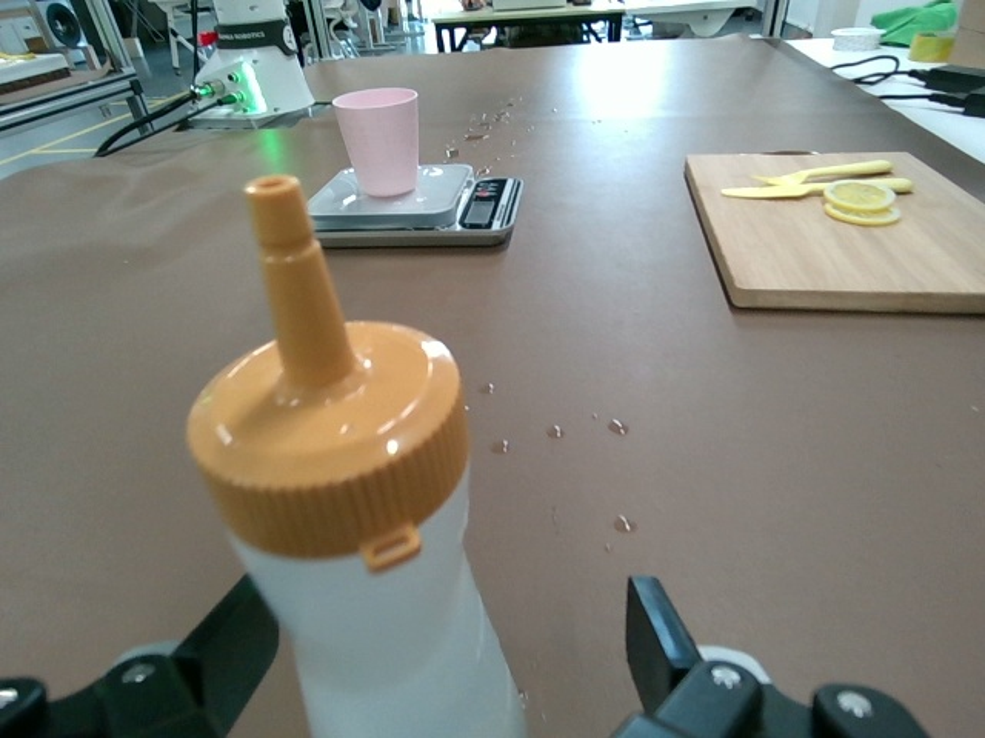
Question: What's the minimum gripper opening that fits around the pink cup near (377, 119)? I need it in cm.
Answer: 6.4 centimetres

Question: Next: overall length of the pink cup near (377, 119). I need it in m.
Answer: 0.101 metres

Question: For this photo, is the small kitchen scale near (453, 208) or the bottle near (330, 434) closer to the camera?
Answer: the bottle

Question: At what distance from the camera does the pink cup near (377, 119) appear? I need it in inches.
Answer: 20.0 inches

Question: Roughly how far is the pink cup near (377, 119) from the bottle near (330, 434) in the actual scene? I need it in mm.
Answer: 479 millimetres

